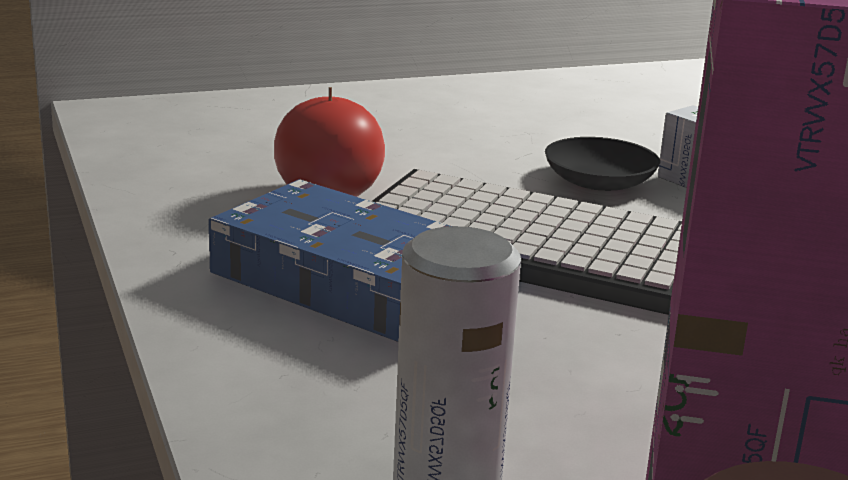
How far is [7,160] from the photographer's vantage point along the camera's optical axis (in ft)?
9.214

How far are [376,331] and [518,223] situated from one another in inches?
6.78

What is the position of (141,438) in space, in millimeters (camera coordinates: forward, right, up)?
(1309, -300, -211)

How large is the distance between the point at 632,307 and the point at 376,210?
0.181 metres

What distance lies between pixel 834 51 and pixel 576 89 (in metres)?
0.847

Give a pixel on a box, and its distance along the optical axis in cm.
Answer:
[319, 252], 76.2 cm

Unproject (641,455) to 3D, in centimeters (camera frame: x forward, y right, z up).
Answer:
(64.4, 11.4, -11.3)

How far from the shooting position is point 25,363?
78.24 inches

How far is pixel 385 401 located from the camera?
68.1cm

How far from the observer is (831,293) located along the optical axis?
43.3cm

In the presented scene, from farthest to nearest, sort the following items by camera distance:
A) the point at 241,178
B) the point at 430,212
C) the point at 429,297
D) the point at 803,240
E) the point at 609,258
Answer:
1. the point at 241,178
2. the point at 430,212
3. the point at 609,258
4. the point at 429,297
5. the point at 803,240

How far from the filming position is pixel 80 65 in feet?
3.706

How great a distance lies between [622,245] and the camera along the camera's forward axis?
84.9cm

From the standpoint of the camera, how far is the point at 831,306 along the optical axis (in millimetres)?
435

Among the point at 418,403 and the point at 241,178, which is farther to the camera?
the point at 241,178

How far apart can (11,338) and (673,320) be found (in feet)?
5.826

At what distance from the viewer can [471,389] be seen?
0.550 meters

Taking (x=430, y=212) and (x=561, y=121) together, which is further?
(x=561, y=121)
